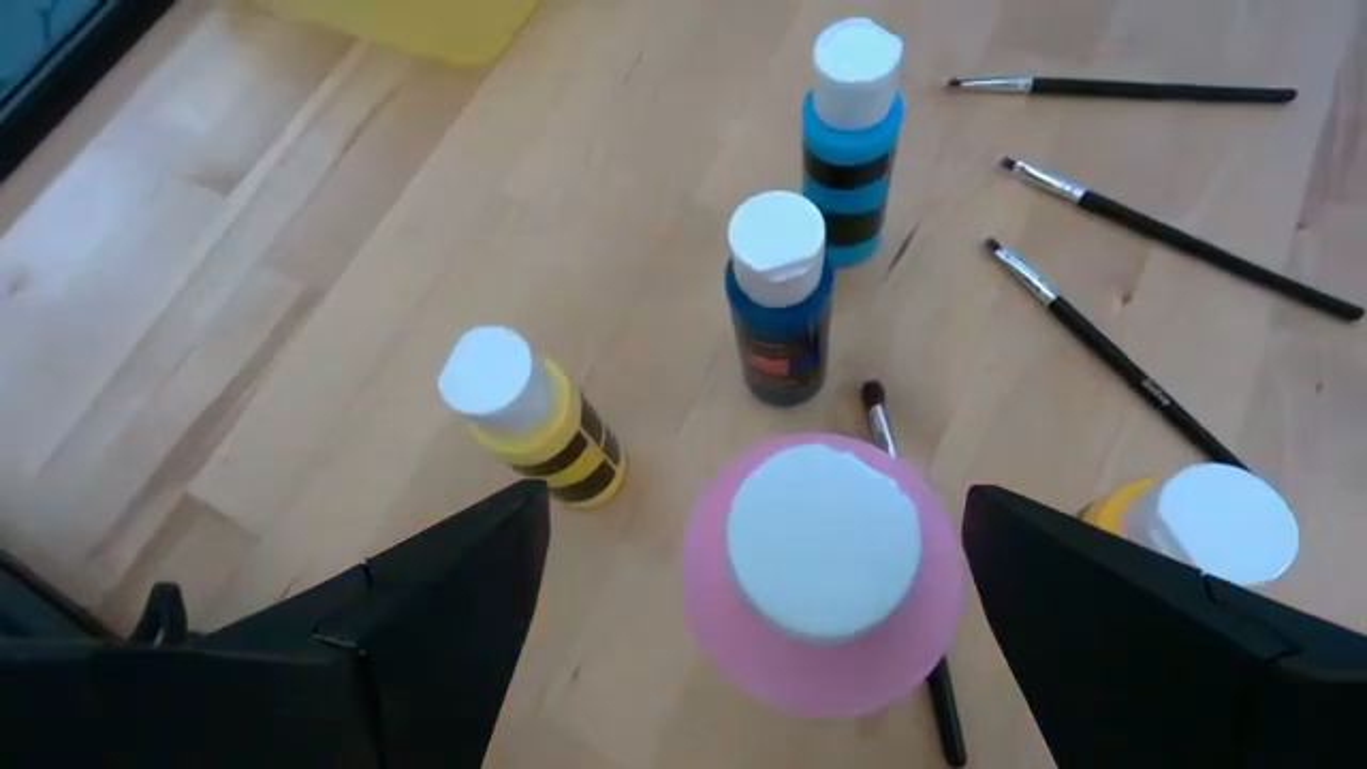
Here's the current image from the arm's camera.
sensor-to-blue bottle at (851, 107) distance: 21.6 cm
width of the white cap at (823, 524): 2.7 cm
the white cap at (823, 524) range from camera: 9.8 cm
